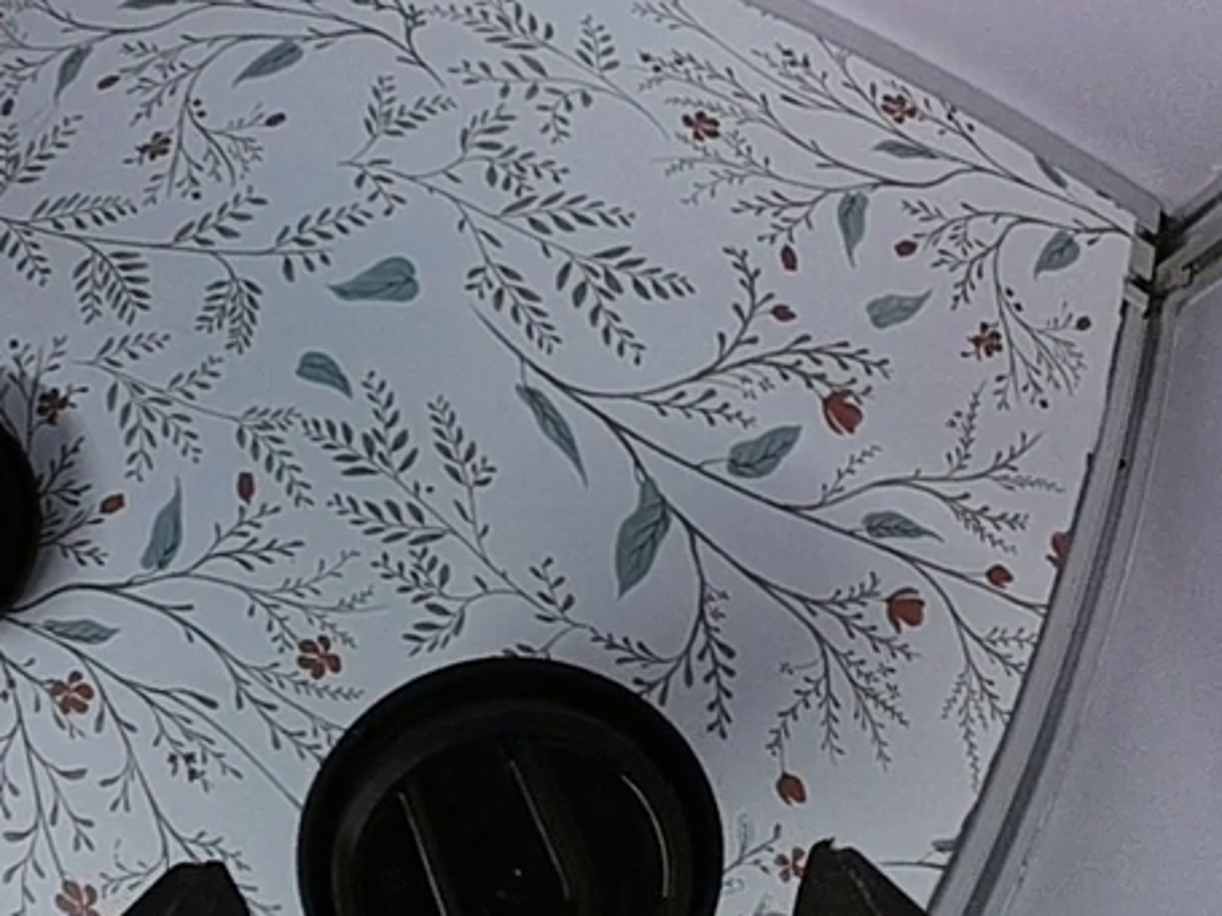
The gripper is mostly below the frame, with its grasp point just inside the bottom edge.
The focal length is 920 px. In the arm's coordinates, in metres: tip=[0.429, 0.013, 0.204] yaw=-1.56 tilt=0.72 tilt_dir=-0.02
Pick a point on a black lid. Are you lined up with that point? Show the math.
Black lid: at (511, 836)
Where the gripper would land if it went straight down: (503, 821)
Gap right in the image ≈ 0.001 m
Gap up in the image ≈ -0.003 m
Image right, in the arm's axes = (cos(yaw), sin(yaw)) = (cos(-1.56), sin(-1.56)) = (0.011, -1.000)
Image up, in the arm's axes = (-sin(yaw), cos(yaw)) = (1.000, 0.011)
Move = gap right × image right + gap up × image up = 0.001 × (0.011, -1.000) + (-0.003) × (1.000, 0.011) = (-0.003, -0.001) m
Target = tip + move = (0.429, 0.013) + (-0.003, -0.001) = (0.426, 0.012) m
Length of the move = √((-0.003)² + (-0.001)²) = 0.003 m
Lined up (within 0.02 m)? 0.003 < 0.02, so yes
